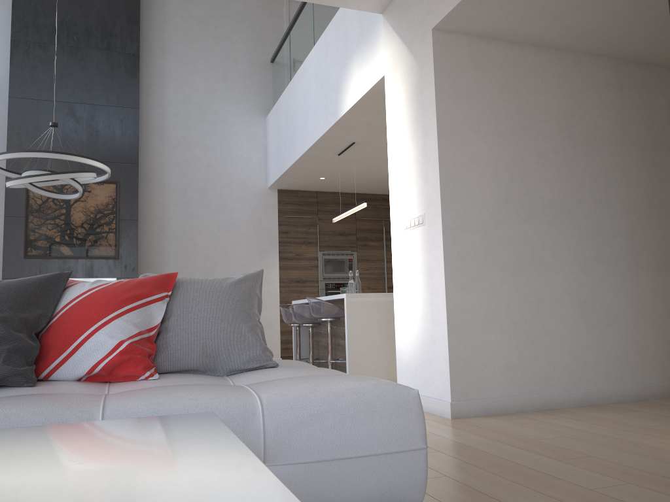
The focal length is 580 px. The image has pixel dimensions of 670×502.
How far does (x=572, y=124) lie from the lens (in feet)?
13.5

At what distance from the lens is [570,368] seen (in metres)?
3.86

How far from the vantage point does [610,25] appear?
384cm

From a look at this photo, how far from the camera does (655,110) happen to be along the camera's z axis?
14.5 feet

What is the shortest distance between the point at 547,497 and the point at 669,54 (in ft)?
12.2

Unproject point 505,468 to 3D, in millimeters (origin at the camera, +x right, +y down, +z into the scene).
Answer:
(694, 885, 2361)

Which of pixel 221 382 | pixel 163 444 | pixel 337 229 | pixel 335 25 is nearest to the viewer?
pixel 163 444

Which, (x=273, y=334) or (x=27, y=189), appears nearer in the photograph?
(x=27, y=189)

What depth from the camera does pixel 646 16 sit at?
147 inches

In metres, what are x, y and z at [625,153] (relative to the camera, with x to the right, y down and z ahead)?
(2.13, -0.71, 4.25)

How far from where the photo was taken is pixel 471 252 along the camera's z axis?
12.2 ft

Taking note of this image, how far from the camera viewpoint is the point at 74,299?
213 cm

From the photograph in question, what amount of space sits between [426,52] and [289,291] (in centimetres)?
491

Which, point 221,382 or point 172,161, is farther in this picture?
point 172,161

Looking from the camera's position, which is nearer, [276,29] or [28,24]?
[28,24]

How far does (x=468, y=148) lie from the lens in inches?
150

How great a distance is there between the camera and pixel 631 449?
2.62 meters

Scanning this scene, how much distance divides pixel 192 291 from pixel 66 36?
21.1 ft

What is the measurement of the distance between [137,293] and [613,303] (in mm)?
3278

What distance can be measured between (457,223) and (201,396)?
246 cm

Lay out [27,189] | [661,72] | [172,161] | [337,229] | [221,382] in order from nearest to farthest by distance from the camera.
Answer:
[221,382] → [661,72] → [27,189] → [172,161] → [337,229]

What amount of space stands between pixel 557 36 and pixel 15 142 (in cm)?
616

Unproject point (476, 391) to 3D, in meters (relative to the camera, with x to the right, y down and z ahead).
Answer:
(0.88, 0.87, 3.61)
